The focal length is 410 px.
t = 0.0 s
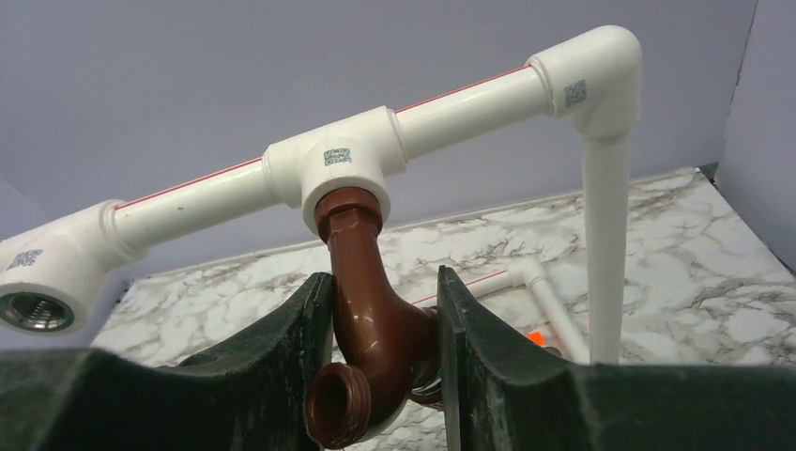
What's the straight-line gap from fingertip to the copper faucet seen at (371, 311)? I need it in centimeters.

2.3

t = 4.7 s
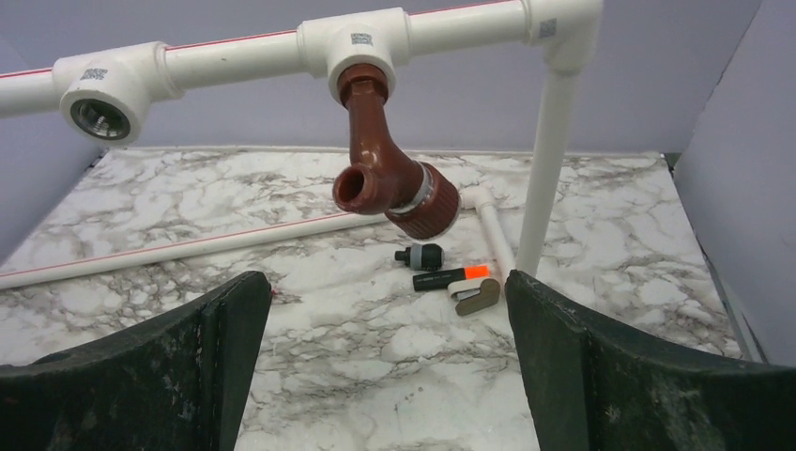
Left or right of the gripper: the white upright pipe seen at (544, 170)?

right

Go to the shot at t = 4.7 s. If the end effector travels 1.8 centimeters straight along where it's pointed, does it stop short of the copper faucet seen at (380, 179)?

Yes.

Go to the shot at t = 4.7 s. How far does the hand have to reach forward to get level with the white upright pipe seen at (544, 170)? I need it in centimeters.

15.6

